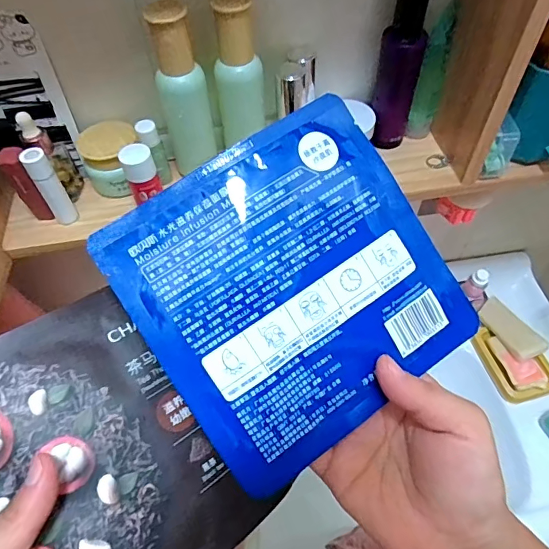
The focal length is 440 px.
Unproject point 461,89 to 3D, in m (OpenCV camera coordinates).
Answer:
(0.187, -0.185, 0.440)

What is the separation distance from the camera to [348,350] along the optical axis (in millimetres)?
231

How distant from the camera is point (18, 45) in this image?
394mm

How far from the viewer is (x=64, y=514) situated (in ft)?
0.71

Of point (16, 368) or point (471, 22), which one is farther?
point (471, 22)

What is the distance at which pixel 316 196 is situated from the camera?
0.754 feet

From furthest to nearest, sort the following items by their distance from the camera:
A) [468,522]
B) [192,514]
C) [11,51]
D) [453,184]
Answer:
[453,184] > [11,51] > [192,514] > [468,522]

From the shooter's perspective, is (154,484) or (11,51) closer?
(154,484)

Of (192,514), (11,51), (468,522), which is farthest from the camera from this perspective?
(11,51)

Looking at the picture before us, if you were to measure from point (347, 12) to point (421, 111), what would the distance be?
5.20 inches

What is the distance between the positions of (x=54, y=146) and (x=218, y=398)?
0.36m

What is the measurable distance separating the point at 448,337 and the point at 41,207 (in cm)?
39.5

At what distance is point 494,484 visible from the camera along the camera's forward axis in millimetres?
214

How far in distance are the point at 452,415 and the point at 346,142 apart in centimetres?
15.0

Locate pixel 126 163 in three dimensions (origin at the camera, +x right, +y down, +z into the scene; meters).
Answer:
(-0.137, -0.102, 0.406)

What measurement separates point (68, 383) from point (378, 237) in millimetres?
182

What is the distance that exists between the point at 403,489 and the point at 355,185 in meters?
0.16

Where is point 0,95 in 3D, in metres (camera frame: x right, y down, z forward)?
(-0.263, -0.172, 0.422)

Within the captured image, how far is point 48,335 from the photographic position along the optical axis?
0.793 ft

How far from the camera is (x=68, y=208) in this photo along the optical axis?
1.465 feet

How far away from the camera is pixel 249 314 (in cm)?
21.9

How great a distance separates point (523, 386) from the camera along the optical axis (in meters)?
0.69
